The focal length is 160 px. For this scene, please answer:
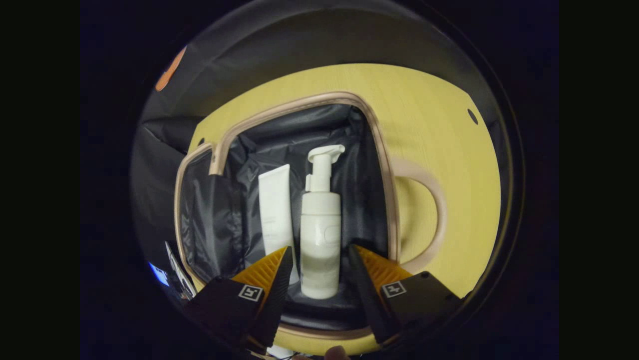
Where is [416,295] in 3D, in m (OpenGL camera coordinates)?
(0.051, -0.058, -0.057)

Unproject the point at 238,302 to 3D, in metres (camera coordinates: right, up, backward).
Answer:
(-0.039, -0.061, -0.058)

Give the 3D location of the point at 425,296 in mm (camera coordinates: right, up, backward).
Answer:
(55, -59, -53)

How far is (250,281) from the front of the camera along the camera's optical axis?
0.280ft

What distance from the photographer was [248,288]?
2.80 inches

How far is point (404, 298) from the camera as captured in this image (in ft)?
0.19

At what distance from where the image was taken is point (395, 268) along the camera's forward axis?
0.311 feet

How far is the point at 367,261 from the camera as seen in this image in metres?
0.11

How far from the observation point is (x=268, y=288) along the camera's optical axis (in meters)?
0.08

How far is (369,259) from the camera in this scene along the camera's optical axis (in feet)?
0.37

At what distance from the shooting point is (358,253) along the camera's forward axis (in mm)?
126

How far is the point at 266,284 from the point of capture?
0.276ft
